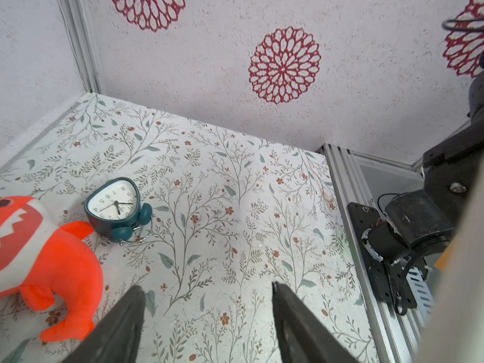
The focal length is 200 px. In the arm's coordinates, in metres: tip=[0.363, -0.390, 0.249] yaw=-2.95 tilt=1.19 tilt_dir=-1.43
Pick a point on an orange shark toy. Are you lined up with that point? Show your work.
Orange shark toy: pixel (4, 252)
Where the gripper would land if lowered vertically: (189, 343)
Offset right in the picture: about -0.215 m
Offset up in the picture: about 0.066 m
Picture right, in the arm's axes = (cos(yaw), sin(yaw)) = (cos(-2.95), sin(-2.95)) = (-0.982, -0.190)
Picture up, in the arm's axes = (-sin(yaw), cos(yaw)) = (0.190, -0.982)
Move = offset right * picture right + offset up * picture up = -0.215 * (-0.982, -0.190) + 0.066 * (0.190, -0.982) = (0.224, -0.024) m
Target = tip + move = (0.363, -0.390) + (0.224, -0.024) = (0.587, -0.414) m
Length of the move = sqrt(0.224^2 + (-0.024)^2) = 0.225 m
Lined up (within 0.02 m)? 0.225 >= 0.02, so no
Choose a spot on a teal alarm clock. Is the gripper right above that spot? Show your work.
Teal alarm clock: pixel (117, 214)
Where the gripper would land if lowered vertically: (189, 343)
Offset right in the picture: about -0.127 m
Offset up in the picture: about 0.147 m
Picture right, in the arm's axes = (cos(yaw), sin(yaw)) = (cos(-2.95), sin(-2.95)) = (-0.982, -0.190)
Picture up, in the arm's axes = (-sin(yaw), cos(yaw)) = (0.190, -0.982)
Move = offset right * picture right + offset up * picture up = -0.127 * (-0.982, -0.190) + 0.147 * (0.190, -0.982) = (0.153, -0.120) m
Target = tip + move = (0.363, -0.390) + (0.153, -0.120) = (0.516, -0.510) m
Length of the move = sqrt(0.153^2 + (-0.120)^2) = 0.194 m
Lined up (within 0.02 m)? 0.194 >= 0.02, so no
